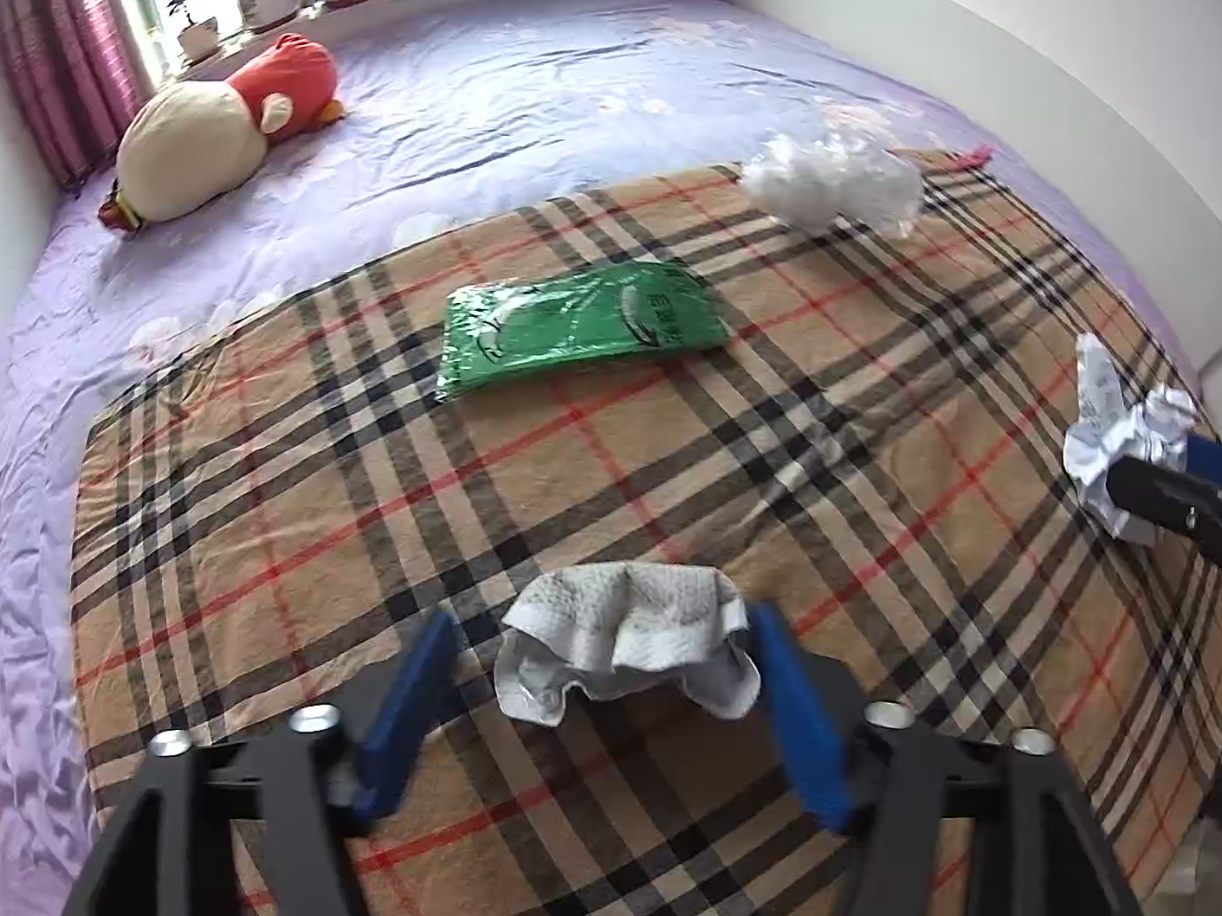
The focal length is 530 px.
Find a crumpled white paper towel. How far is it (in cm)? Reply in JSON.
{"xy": [626, 648], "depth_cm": 10.3}
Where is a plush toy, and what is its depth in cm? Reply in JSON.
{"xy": [216, 138], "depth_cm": 59.3}
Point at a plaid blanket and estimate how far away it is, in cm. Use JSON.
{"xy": [345, 468], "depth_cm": 14.9}
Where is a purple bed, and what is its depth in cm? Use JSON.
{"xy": [518, 105], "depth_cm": 77.8}
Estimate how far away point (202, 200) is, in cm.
66.1
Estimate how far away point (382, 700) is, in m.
0.08
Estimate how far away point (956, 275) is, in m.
0.20
